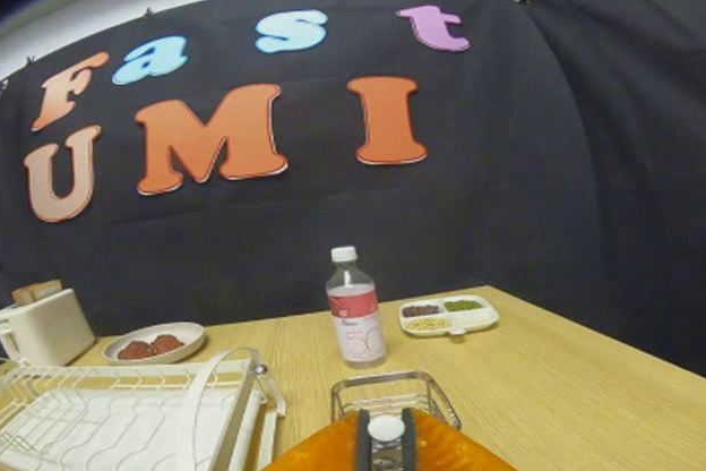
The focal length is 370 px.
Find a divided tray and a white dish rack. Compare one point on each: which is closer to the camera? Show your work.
Divided tray: pixel (444, 308), depth ≈ 61.7 cm
White dish rack: pixel (104, 425), depth ≈ 32.1 cm
Comparison: 32.1 < 61.7
Closer: white dish rack
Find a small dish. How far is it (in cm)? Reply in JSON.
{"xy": [155, 343], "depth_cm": 58.8}
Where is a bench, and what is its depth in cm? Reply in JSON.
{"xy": [602, 396], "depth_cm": 28.6}
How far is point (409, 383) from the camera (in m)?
0.40
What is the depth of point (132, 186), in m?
0.68
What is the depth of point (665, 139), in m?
0.54
